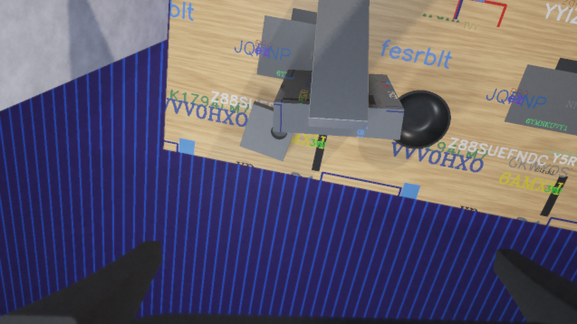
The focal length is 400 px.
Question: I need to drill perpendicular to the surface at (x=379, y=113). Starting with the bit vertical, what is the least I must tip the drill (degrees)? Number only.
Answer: 1

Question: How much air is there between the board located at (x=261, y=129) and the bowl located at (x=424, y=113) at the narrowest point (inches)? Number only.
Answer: 5

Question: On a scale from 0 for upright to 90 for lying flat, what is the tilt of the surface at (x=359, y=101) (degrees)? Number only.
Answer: 42

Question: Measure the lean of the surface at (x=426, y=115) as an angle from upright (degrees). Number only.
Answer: 89

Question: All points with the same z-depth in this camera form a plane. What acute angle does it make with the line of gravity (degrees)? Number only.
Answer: 62

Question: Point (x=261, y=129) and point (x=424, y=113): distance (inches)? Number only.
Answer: 9

